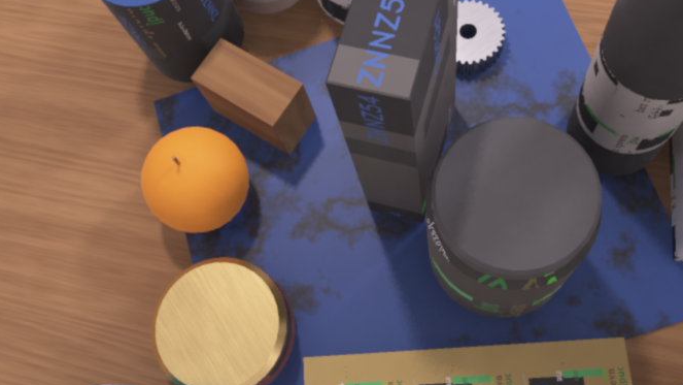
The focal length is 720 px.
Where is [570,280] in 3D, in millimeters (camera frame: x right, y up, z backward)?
(143, -55, -451)

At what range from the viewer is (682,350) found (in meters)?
0.432

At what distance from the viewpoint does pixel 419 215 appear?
45.8 centimetres

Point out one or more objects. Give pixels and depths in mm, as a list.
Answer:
- gear (482, 35): 492 mm
- block (254, 95): 462 mm
- can (223, 329): 436 mm

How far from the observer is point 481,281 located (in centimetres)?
35.4

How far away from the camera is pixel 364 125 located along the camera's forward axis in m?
0.336

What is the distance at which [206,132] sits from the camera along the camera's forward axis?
458 millimetres

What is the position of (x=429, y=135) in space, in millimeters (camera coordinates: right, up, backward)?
(47, 31, -388)

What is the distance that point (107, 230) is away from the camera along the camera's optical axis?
1.661 feet

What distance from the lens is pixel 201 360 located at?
1.417 feet

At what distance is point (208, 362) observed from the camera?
431 mm
